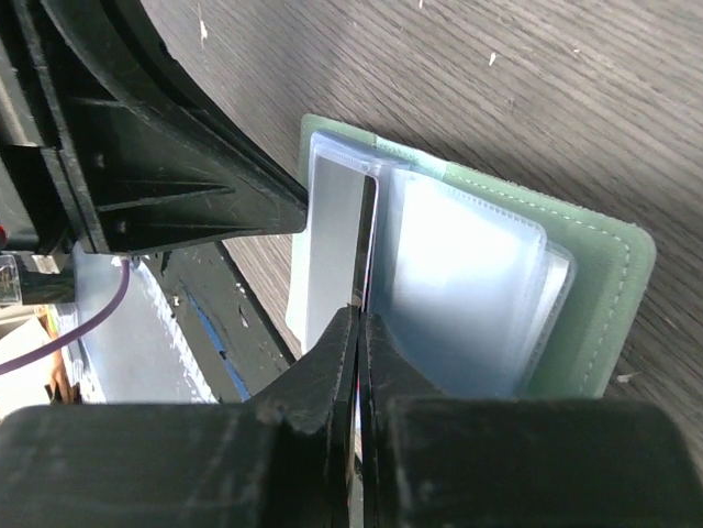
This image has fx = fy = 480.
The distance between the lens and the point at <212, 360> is 33.0 centimeters.
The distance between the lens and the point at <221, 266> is 30.2 centimeters.
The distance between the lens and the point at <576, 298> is 11.3 centimeters.
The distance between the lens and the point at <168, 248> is 19.5 centimeters.
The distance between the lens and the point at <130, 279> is 45.6 centimeters.
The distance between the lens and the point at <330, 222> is 17.9 centimeters.
